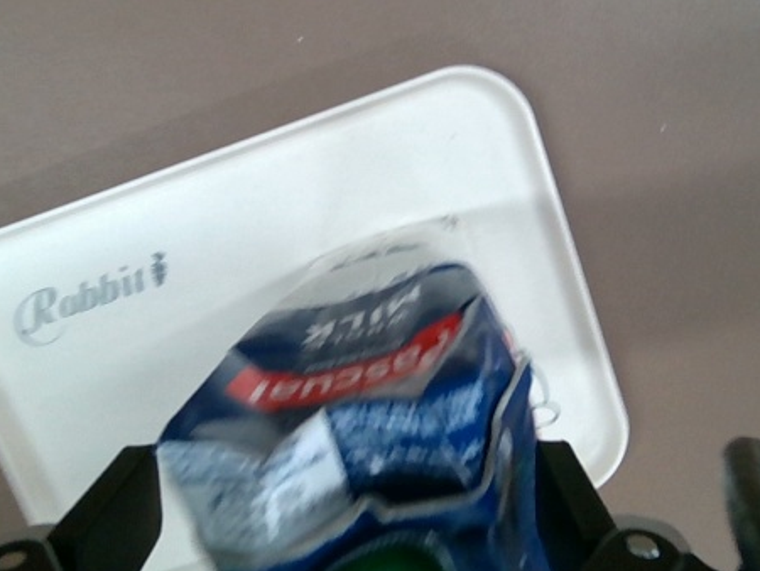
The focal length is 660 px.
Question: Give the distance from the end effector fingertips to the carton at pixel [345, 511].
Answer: Around 1.9 inches, I'd say.

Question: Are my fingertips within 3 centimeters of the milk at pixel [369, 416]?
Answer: no

